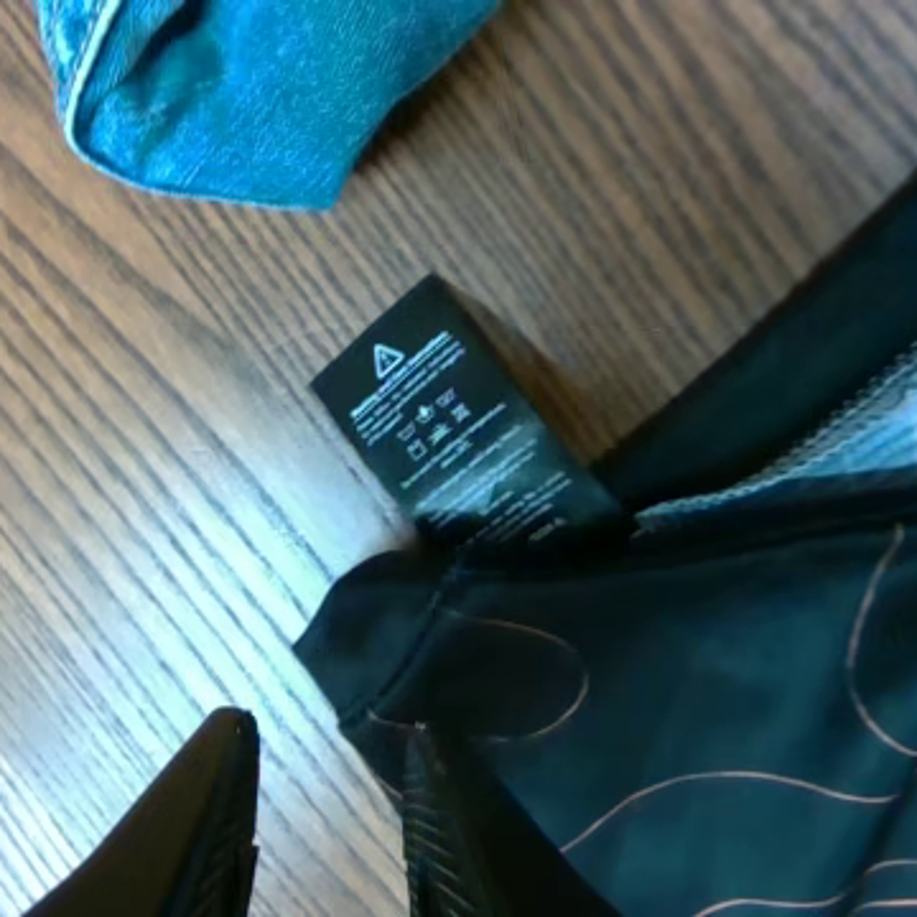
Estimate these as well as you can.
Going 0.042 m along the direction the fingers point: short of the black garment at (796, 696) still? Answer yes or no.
No

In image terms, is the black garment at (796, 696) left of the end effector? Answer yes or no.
No

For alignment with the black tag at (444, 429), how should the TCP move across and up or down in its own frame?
The lateral and vertical move bringing the gripper in line with the black tag at (444, 429) is 0.019 m right and 0.015 m up.

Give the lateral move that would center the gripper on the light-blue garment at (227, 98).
Laterally, the light-blue garment at (227, 98) lies away from the gripper tips by 0.015 m left.

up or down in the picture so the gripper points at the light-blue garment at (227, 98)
Per the wrist feed, pointing the jaws at the light-blue garment at (227, 98) needs a move up.

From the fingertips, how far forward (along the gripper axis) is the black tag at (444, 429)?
Moving straight along its axis, the tool tip reaches the level of the black tag at (444, 429) after 0.058 m.

